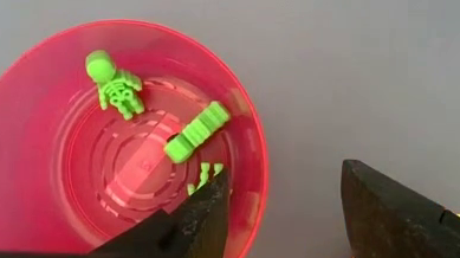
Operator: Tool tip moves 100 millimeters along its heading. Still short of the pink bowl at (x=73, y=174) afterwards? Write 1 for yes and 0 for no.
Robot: 0
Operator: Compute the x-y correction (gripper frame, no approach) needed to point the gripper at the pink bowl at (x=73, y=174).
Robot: left: 92 millimeters / down: 37 millimeters
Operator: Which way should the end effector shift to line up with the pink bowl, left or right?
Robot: left
